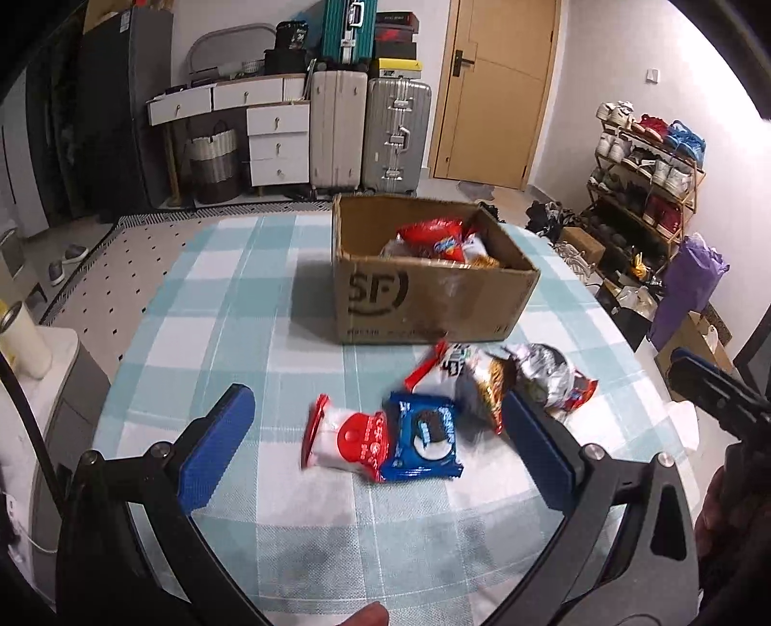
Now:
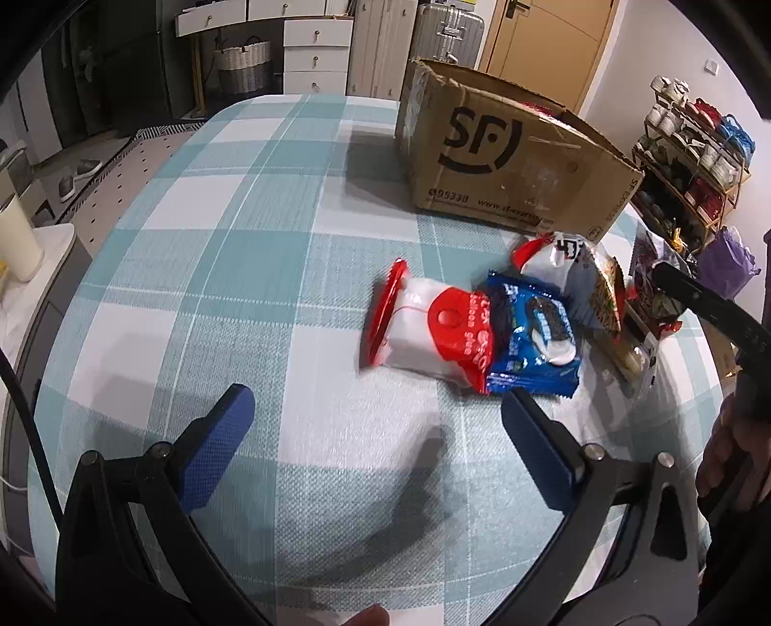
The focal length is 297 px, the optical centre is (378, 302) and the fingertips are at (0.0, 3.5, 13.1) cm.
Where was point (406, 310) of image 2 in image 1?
[323, 433]
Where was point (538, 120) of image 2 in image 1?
[421, 266]
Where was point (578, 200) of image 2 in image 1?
[476, 310]
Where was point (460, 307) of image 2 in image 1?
[361, 427]
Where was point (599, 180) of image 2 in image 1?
[492, 291]
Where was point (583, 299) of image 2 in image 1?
[473, 400]
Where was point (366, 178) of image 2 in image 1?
[306, 316]
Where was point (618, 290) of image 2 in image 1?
[509, 383]
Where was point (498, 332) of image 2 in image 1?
[394, 438]
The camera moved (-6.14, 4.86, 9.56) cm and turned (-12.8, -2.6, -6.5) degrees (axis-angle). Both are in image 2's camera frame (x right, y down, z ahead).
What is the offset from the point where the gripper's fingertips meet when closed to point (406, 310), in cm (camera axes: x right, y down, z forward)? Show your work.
Match in image 1: (323, 433)
Lens distortion: too large to triangulate
Estimated depth: about 16.4 cm
Right of the camera = (x - centre x) * depth / focal length = (406 - 378) * 16.4 / 297 = 1.5 cm
Down from the camera = (y - centre y) * depth / focal length = (310 - 302) * 16.4 / 297 = 0.4 cm
From the fingertips = (right, down, depth) - fingertips = (1.5, 0.4, 16.4) - (0.0, 3.5, 13.1) = (1.5, -3.1, 3.3) cm
Between the fingers? no
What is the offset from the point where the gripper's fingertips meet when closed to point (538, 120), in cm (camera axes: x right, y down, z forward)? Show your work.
Match in image 1: (421, 266)
Lens distortion: too large to triangulate
Estimated depth: about 16.8 cm
Right of the camera: about 12.1 cm
Down from the camera: about -13.8 cm
From the fingertips = (right, down, depth) - fingertips = (12.1, -13.8, 16.8) - (0.0, 3.5, 13.1) = (12.1, -17.3, 3.7) cm
Between the fingers? no
